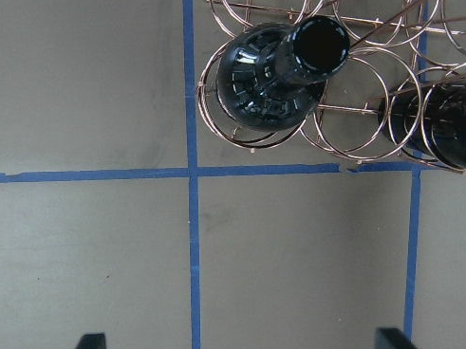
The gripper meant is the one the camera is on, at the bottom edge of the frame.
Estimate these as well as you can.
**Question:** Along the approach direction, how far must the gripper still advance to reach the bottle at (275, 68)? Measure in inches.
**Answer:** 3.4in.

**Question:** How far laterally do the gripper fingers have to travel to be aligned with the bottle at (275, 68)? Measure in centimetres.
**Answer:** Right 2.6cm.

